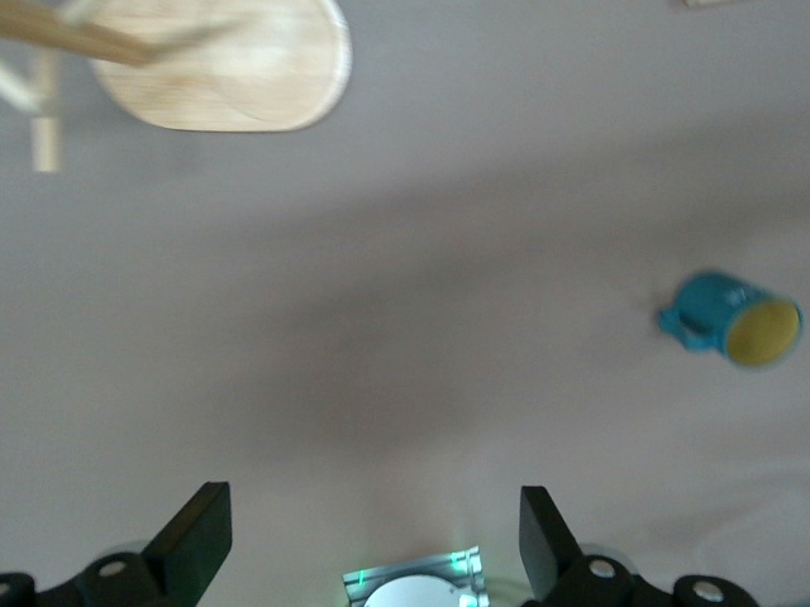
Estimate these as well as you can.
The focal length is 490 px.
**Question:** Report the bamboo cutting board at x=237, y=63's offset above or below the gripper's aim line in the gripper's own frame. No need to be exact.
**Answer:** Up 25 cm

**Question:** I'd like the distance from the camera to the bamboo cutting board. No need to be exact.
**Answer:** About 43 cm

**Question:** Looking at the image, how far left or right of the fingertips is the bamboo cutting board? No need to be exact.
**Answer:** Left 14 cm

